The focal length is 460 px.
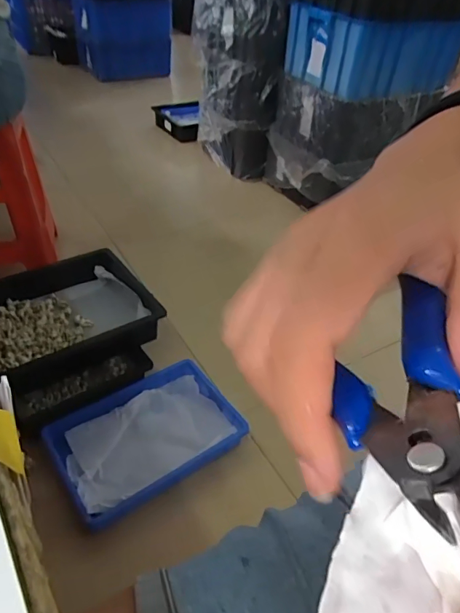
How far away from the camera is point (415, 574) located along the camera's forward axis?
10.1 centimetres

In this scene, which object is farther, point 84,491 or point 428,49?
point 428,49

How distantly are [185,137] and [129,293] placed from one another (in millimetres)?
1199

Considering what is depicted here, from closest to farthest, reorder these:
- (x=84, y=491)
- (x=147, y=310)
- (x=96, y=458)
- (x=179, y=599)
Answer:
(x=179, y=599), (x=84, y=491), (x=96, y=458), (x=147, y=310)

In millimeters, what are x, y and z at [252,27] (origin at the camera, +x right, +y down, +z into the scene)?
(79, -966, 1583)

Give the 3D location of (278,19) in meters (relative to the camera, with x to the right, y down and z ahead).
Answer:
(0.164, -0.973, 1.550)

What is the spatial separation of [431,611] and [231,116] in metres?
1.89

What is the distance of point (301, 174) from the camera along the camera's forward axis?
173.5cm

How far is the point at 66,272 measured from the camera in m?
1.14

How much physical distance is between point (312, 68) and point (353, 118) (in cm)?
21.4

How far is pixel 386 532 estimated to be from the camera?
0.11 meters

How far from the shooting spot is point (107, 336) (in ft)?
3.22

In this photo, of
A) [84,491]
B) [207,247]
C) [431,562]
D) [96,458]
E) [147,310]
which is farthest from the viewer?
[207,247]

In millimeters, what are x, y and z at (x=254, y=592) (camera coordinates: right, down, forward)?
(13, 154, 249)

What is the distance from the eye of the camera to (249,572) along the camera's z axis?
0.26 meters

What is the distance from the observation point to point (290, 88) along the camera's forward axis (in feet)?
5.34

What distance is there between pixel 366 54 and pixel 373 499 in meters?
1.58

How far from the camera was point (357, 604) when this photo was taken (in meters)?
0.10

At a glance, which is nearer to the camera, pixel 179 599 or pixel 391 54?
pixel 179 599

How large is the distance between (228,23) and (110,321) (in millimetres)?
1221

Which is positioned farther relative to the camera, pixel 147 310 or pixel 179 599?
pixel 147 310

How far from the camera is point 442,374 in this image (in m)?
0.11

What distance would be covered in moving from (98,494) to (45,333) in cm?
38.5
